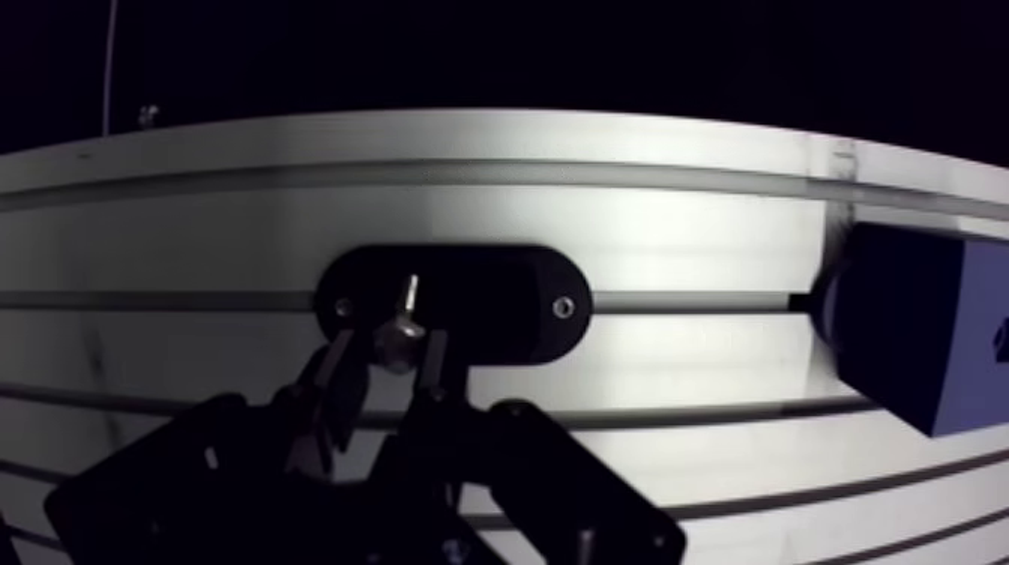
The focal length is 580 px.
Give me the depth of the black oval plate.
21.1 cm
